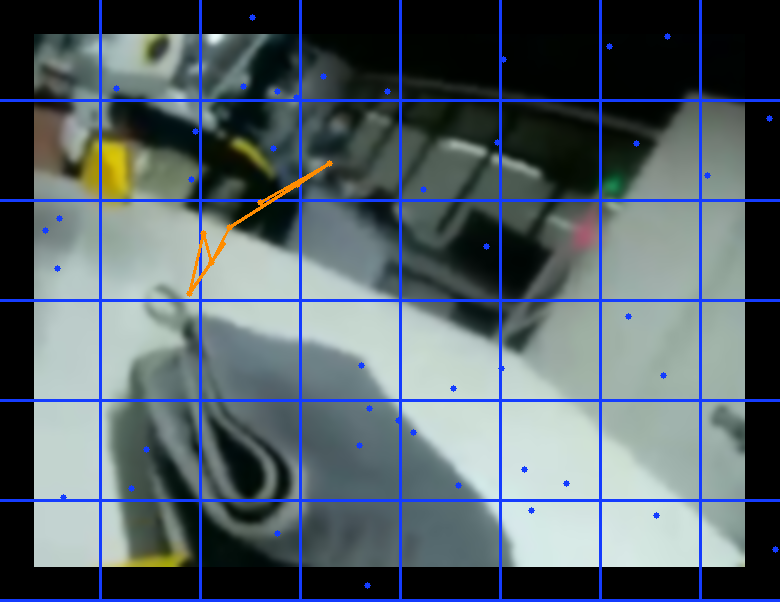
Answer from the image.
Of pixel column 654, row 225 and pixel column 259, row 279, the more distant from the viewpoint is pixel column 654, row 225.
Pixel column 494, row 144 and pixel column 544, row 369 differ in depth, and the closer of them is pixel column 544, row 369.
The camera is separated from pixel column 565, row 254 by 8.5 feet.
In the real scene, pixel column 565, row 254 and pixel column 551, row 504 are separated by 7.8 feet, point to point.
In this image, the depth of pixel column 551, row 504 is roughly 1.4 feet.
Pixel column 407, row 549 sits 0.6 feet from the camera.
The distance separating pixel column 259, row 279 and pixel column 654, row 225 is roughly 7.9 feet.
